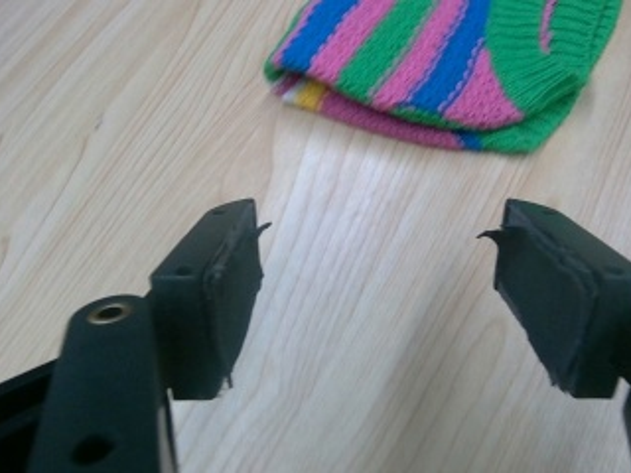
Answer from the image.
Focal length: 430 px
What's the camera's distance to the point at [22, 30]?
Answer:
roughly 311 mm
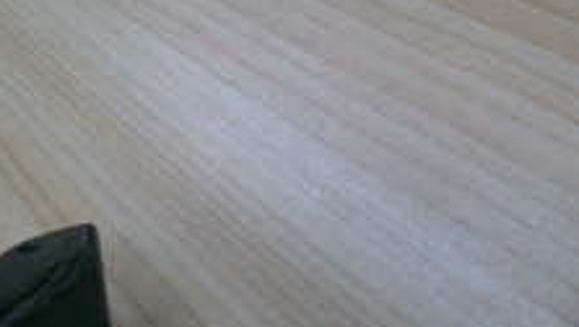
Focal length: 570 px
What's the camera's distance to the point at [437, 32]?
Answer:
roughly 131 mm
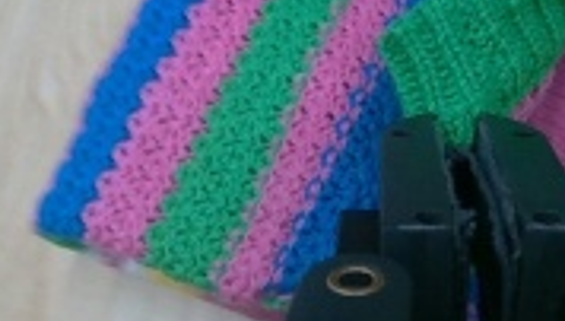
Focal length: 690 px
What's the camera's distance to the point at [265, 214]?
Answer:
roughly 145 mm
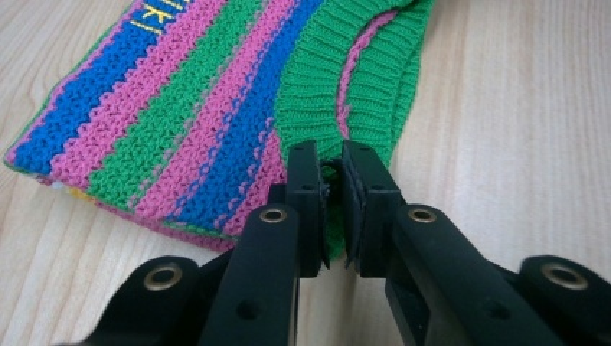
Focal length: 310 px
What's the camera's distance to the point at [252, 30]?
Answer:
roughly 129 mm
